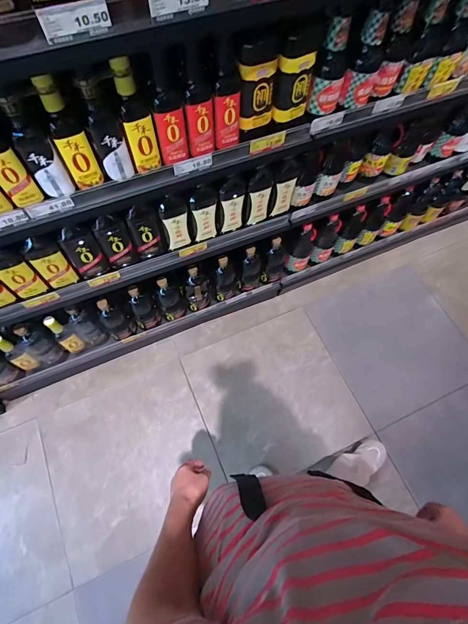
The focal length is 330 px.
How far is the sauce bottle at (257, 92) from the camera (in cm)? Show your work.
Edge pixels: (257, 37), (257, 132)
Real size ≈ 19.6 cm
Apparent size = 132 - 37 = 95 px
Depth = focal length · real size / apparent size = 330 · 19.6 / 95 = 68.1 cm
